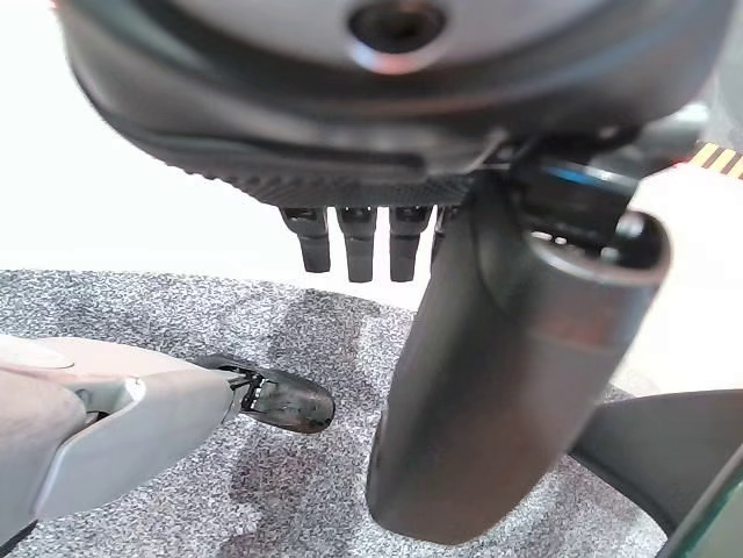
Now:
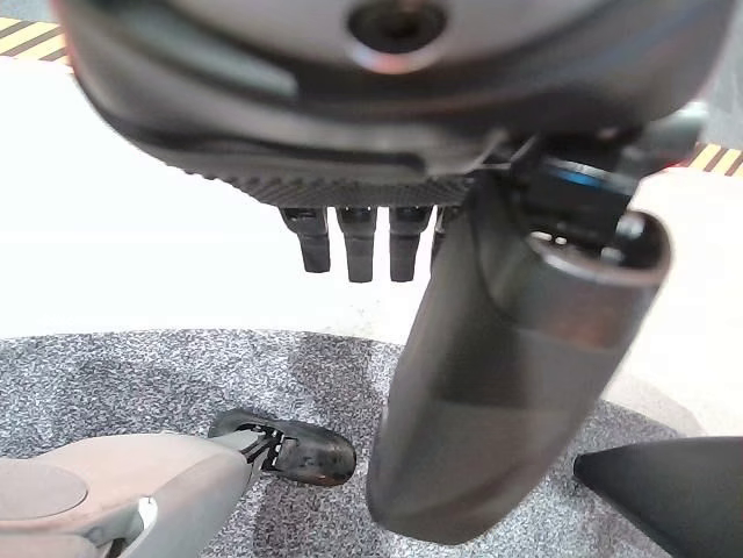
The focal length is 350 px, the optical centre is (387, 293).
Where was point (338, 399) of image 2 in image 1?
[319, 351]
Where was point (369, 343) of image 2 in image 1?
[353, 300]
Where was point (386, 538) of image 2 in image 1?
[360, 486]
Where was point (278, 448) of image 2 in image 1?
[257, 391]
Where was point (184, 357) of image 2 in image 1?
[164, 300]
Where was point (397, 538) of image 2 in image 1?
hidden
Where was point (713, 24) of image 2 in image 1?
on the gripper
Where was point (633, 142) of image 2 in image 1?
on the gripper
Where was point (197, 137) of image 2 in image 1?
on the gripper
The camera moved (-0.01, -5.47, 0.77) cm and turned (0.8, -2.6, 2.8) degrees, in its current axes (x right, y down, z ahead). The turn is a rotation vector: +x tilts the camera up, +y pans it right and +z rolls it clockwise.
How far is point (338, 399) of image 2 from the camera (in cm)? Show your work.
Match in image 1: (319, 351)
Lens distortion: small
With the camera's turn undone = (319, 351) rotated by (-0.8, 2.6, -2.8) degrees = (338, 358)
Disparity in y = 358 - 399 = -41 px
Pixels from centre = 358 - 293 = 65 px
Depth = (focal length · move down - pixels from centre · move ahead) / disparity = (350 · (-5.47) - 65 · 0.77) / (-41) = (-1914.5 - 50.05) / (-41) = -1964.55 / (-41) = 47.9 cm
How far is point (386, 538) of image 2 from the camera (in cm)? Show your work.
Match in image 1: (360, 486)
Lens distortion: small
With the camera's turn undone = (360, 486) rotated by (-0.8, 2.6, -2.8) degrees = (385, 493)
Disparity in y = 493 - 538 = -45 px
Pixels from centre = 493 - 293 = 200 px
Depth = (focal length · move down - pixels from centre · move ahead) / disparity = (350 · (-5.47) - 200 · 0.77) / (-45) = (-1914.5 - 154) / (-45) = -2068.5 / (-45) = 46.0 cm
